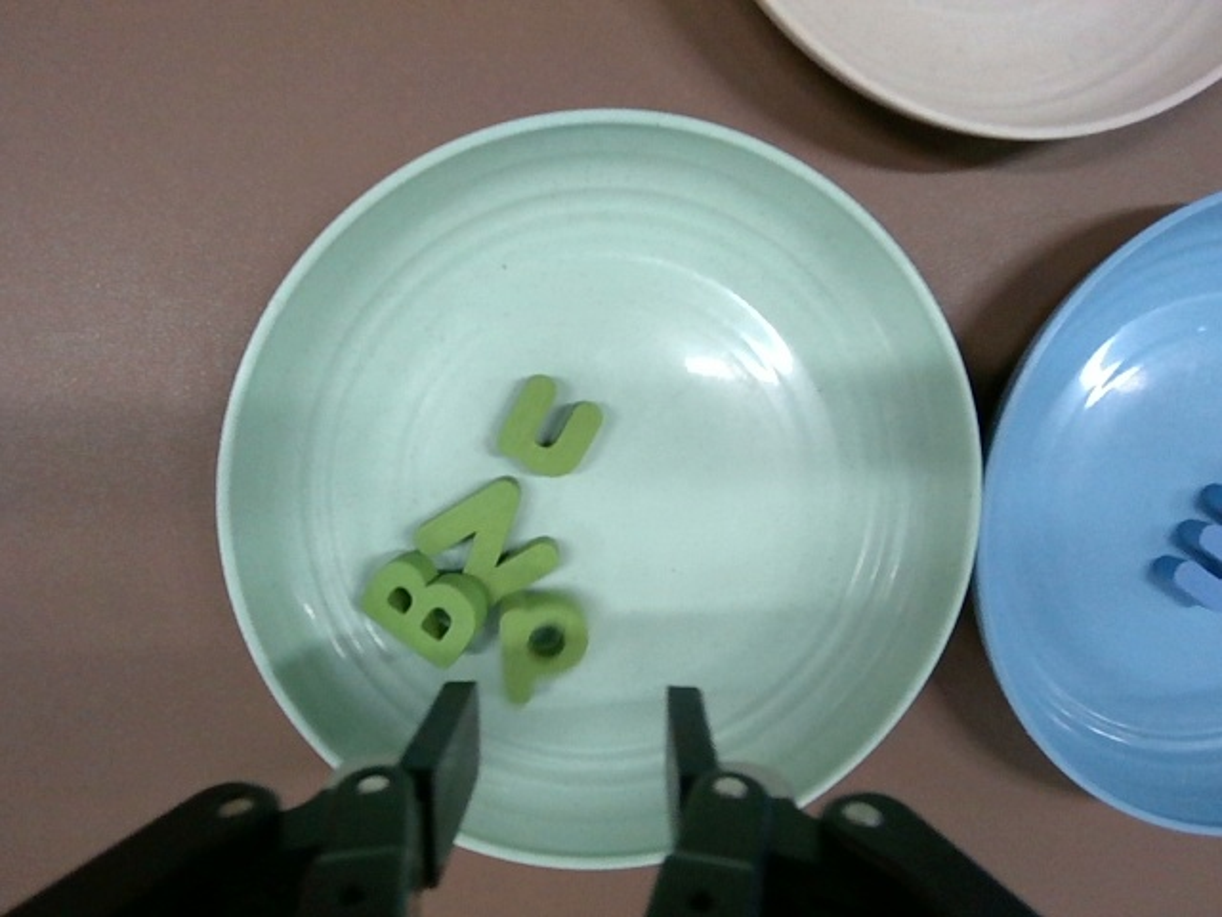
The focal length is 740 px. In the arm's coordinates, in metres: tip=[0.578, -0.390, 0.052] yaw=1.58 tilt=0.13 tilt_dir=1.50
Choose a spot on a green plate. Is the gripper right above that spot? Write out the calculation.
Green plate: pixel (760, 526)
Going straight down, the gripper lands at: (559, 669)
Offset right in the image ≈ 0.060 m
Offset up in the image ≈ 0.037 m
Image right, in the arm's axes = (cos(yaw), sin(yaw)) = (cos(1.58), sin(1.58)) = (-0.009, 1.000)
Image up, in the arm's axes = (-sin(yaw), cos(yaw)) = (-1.000, -0.009)
Move = offset right * image right + offset up * image up = 0.060 * (-0.009, 1.000) + 0.037 * (-1.000, -0.009) = (-0.038, 0.060) m
Goal = tip + move = (0.578, -0.390) + (-0.038, 0.060) = (0.540, -0.330) m
Length of the move = sqrt((-0.038)^2 + 0.060^2) = 0.071 m
Lined up (within 0.02 m)? 0.071 >= 0.02, so no
